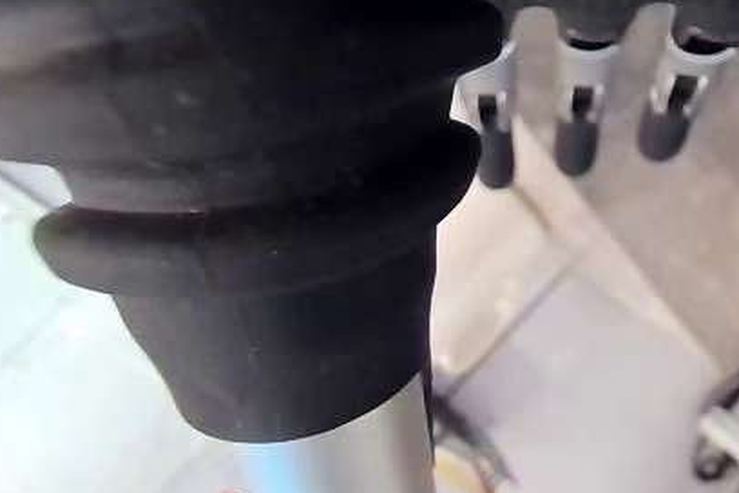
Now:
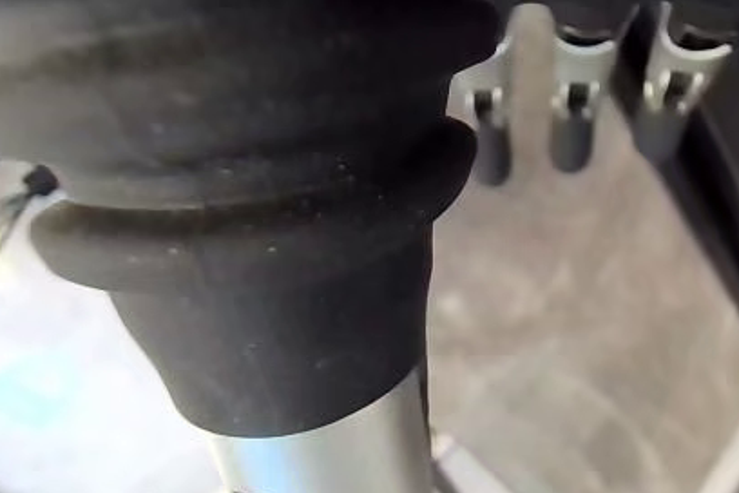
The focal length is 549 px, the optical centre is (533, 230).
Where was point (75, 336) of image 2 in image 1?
hidden
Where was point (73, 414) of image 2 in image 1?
hidden
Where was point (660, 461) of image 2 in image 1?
out of view
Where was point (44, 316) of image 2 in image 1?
hidden
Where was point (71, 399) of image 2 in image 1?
hidden
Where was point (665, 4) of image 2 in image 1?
on the gripper
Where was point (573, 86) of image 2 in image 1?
on the gripper
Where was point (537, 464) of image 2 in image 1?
[640, 221]
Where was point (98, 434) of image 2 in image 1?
hidden
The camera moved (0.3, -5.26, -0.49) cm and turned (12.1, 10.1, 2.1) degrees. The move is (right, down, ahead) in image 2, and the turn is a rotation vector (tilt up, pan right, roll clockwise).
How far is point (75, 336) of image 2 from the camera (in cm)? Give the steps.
Match in image 1: hidden, so can't triangulate
Depth ~ 50.8 cm
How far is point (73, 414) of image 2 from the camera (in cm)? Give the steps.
Match in image 1: hidden, so can't triangulate
Depth ~ 51.4 cm
